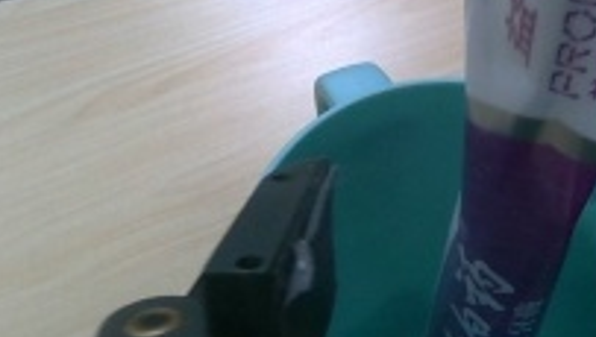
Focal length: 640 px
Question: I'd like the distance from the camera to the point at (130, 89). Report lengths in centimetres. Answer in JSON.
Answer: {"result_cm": 31.0}

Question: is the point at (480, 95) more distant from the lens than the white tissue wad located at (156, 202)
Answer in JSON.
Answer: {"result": null}

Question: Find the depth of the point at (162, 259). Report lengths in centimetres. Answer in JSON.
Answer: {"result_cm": 24.3}

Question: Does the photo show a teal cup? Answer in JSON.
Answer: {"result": true}

